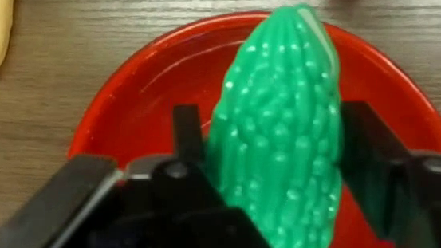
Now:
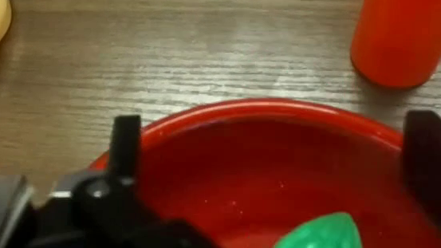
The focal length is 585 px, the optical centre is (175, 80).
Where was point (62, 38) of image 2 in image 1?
out of view
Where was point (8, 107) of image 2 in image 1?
[33, 22]
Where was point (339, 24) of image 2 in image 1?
out of view
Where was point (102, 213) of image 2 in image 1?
on the gripper
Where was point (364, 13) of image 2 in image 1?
out of view
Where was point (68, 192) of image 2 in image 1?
on the gripper
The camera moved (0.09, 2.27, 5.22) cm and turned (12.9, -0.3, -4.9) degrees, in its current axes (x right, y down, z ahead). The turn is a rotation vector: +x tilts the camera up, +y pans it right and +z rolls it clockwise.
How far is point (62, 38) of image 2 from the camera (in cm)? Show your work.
Match in image 1: out of view, so can't triangulate
Depth ≈ 28.3 cm
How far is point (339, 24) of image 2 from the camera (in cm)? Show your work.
Match in image 1: out of view, so can't triangulate
Depth ≈ 25.6 cm
